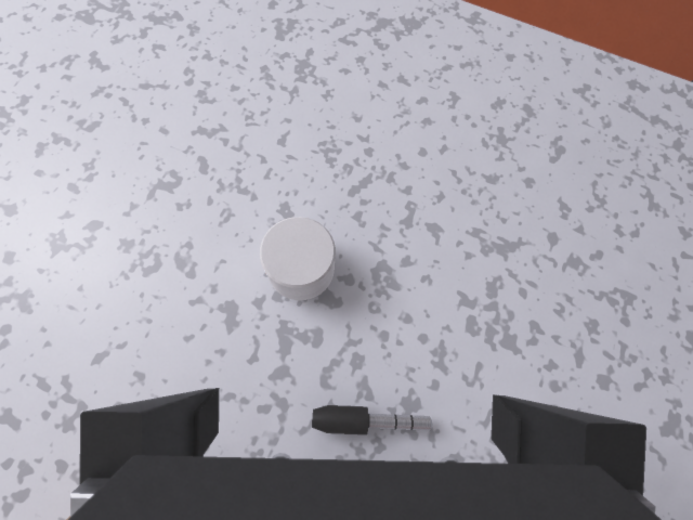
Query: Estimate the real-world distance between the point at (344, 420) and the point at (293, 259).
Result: ~0.076 m
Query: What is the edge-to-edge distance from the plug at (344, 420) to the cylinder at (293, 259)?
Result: ~0.052 m
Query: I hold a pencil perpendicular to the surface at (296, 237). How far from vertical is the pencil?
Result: ~0 degrees
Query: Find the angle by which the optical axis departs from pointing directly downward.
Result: ~19 degrees
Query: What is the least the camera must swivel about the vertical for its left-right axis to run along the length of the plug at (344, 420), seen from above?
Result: ~2 degrees
